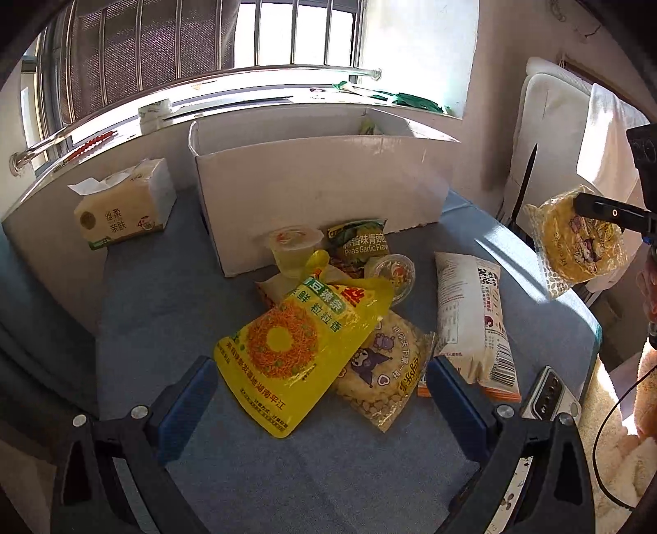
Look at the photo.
[request] Give the depth of the spot at [364, 394] relative to the camera.
[reply] 149 mm
[request] Please give distance of the spot at [364, 394] from the spot at [474, 429].
[reply] 92 mm
[request] For this image, determine the depth of the spot at [232, 443].
[reply] 131 mm
